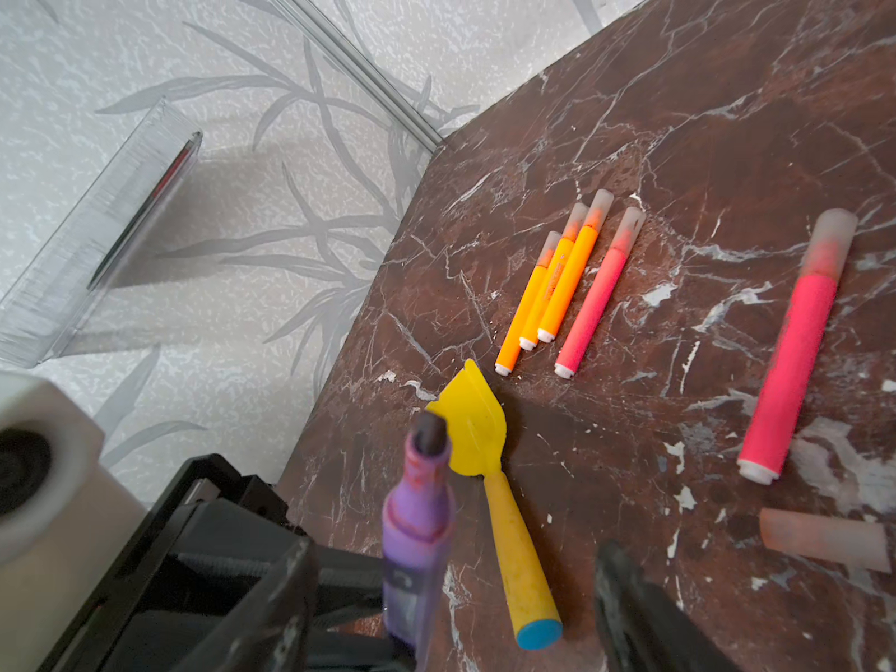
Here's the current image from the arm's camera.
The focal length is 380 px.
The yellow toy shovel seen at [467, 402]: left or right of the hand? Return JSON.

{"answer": "right"}

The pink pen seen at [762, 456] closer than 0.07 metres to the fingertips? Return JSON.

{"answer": false}

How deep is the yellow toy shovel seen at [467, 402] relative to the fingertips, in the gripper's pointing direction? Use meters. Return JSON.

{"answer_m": 0.215}

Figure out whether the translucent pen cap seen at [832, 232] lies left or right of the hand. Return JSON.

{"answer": "right"}

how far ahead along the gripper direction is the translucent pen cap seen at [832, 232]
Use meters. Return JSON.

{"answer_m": 0.126}

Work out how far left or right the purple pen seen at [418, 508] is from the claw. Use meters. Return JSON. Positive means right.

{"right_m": -0.006}

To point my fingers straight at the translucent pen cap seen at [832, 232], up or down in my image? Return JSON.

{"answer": "up"}

